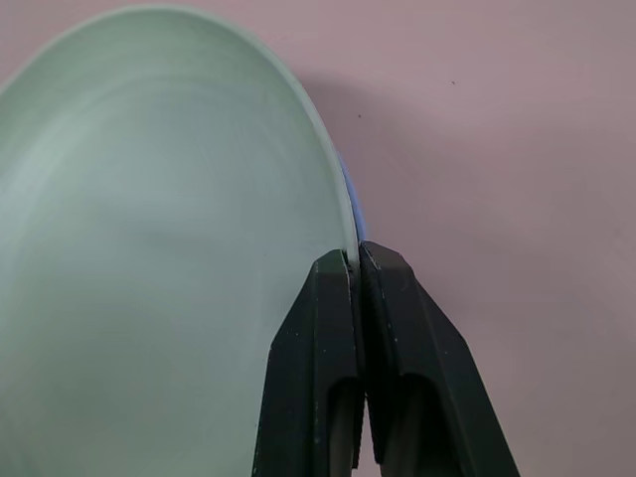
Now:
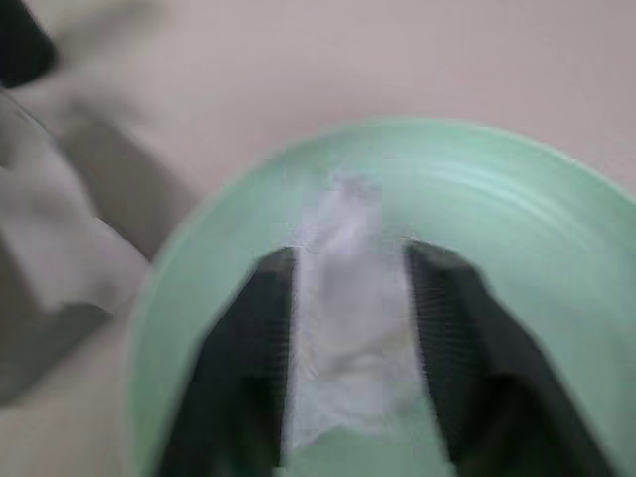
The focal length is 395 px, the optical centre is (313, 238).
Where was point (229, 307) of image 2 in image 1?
on the gripper
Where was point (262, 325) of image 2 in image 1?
on the gripper
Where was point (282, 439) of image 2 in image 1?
on the gripper
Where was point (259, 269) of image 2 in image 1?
on the gripper
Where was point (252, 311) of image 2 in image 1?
on the gripper
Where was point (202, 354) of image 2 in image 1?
on the gripper
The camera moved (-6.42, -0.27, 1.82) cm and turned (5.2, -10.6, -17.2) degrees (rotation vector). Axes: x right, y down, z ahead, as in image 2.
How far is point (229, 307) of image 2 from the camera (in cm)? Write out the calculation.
Same point in image 1: it moves with the camera, so can't triangulate
Estimated depth: about 7.1 cm
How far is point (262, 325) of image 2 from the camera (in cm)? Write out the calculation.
Same point in image 1: it moves with the camera, so can't triangulate
Estimated depth: about 6.7 cm
